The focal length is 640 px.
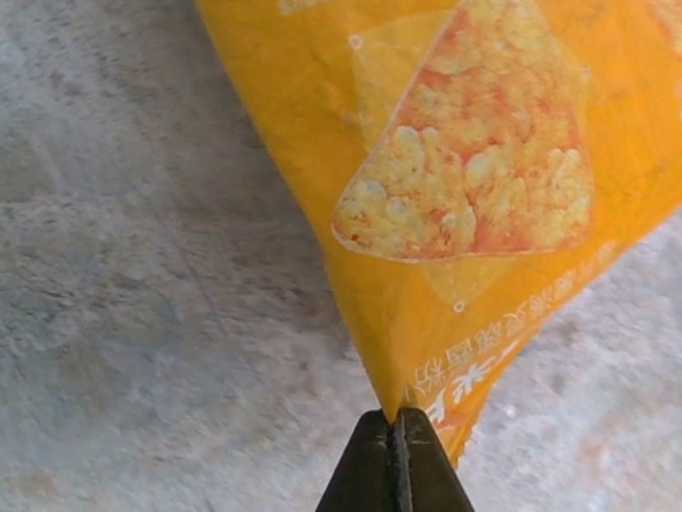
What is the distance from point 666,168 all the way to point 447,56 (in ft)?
0.210

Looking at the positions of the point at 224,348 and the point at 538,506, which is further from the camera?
the point at 538,506

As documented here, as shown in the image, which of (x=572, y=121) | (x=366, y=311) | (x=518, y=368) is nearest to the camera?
(x=366, y=311)

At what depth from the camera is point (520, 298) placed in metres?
0.110

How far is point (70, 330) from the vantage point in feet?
0.327

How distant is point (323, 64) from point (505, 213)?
0.131 feet

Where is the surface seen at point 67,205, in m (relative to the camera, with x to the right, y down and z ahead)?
(-0.040, -0.008, 0.096)

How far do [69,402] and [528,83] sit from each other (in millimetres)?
90

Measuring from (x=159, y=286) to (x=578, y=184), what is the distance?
0.076 m

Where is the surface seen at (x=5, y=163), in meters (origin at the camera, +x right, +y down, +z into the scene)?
(-0.047, -0.013, 0.091)

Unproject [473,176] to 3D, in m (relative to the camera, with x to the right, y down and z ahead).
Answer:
(0.021, -0.013, 0.100)

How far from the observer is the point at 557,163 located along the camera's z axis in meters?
0.111

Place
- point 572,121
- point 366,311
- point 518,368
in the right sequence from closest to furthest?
1. point 366,311
2. point 572,121
3. point 518,368

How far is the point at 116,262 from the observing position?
101 millimetres

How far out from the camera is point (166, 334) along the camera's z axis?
107mm

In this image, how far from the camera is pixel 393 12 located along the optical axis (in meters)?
0.091

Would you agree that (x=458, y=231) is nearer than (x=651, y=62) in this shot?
Yes

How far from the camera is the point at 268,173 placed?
111mm

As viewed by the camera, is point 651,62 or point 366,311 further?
point 651,62

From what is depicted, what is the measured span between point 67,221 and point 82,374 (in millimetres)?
24

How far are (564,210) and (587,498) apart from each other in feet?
0.330

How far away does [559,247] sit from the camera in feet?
0.372

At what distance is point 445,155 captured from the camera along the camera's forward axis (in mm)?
97
